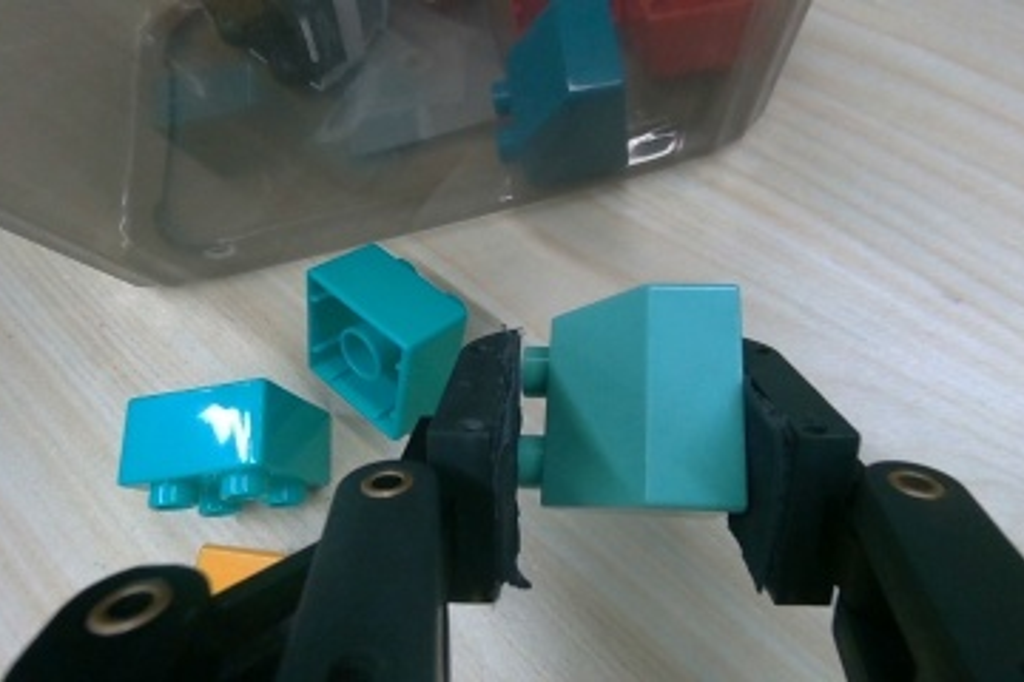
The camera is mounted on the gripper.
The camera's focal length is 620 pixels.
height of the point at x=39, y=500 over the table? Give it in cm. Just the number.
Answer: 0.0
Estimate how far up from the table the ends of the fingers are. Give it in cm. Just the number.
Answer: 4.1
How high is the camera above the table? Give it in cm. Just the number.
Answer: 14.9
